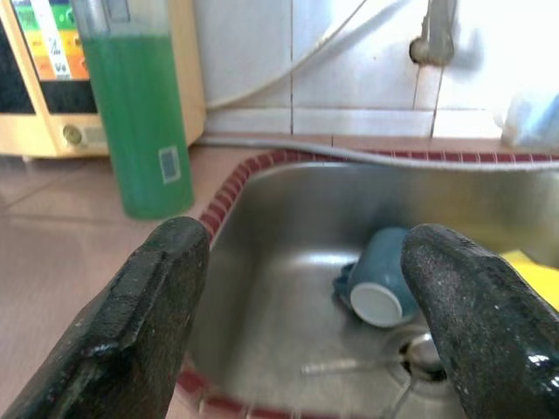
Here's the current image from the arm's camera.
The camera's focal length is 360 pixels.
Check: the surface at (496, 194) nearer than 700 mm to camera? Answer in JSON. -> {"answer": true}
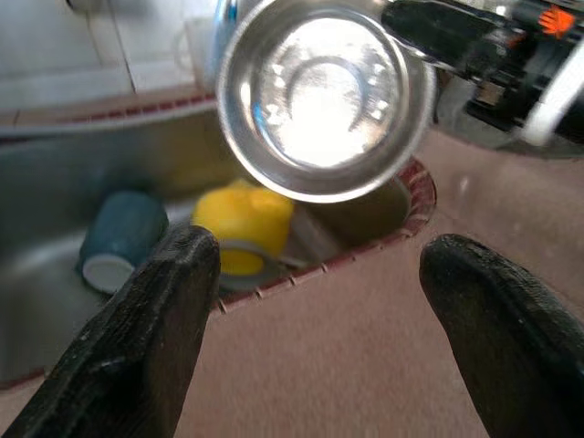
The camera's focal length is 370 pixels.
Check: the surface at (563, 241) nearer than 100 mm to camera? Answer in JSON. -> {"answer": false}
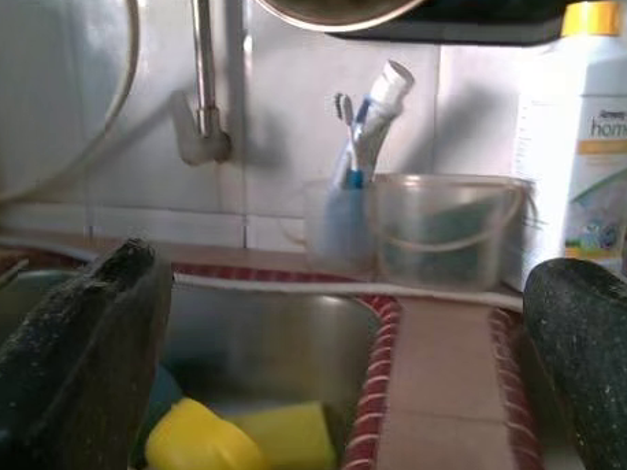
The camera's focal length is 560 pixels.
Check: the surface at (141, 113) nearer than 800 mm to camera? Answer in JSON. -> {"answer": true}
